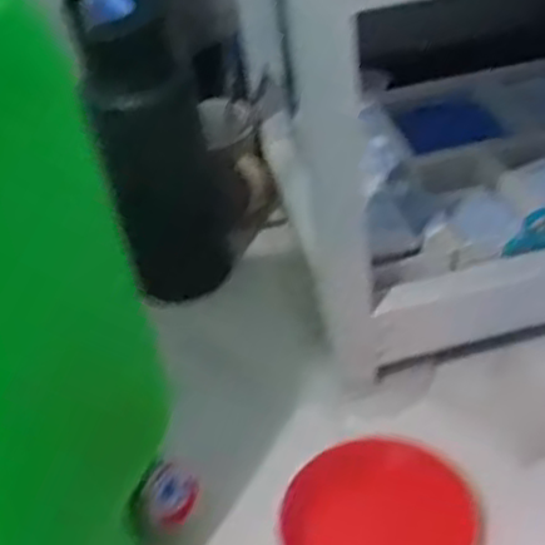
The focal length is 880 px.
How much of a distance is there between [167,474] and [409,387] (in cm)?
18.6

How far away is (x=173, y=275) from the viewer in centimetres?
79.7

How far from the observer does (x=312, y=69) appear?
68.6cm

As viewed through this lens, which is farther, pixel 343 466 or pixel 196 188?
pixel 196 188

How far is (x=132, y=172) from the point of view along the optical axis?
73.2 centimetres

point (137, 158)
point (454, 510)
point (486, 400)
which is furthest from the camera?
point (137, 158)

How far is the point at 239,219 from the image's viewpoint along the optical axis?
0.789m

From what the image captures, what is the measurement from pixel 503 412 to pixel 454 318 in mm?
76

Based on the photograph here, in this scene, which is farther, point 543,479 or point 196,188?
point 196,188

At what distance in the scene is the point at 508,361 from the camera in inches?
25.77

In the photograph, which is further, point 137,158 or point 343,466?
point 137,158

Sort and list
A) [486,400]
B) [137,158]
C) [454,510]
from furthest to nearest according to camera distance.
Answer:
[137,158] > [486,400] > [454,510]

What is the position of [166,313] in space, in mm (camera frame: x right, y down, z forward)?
(-85, 33, 727)

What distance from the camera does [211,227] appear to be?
0.785 meters

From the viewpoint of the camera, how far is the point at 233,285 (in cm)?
74.6

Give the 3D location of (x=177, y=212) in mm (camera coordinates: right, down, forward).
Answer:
(-81, -52, 767)

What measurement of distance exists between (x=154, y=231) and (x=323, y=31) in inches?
9.50

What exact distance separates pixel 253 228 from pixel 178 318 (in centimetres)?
13.8

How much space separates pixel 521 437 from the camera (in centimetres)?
60.9

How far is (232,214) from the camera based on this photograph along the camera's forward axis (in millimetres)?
786

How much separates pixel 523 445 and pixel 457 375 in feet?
0.238

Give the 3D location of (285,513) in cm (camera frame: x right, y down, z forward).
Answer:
(0.9, 15.0, 56.5)

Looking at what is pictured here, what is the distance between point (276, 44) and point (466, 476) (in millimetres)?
349
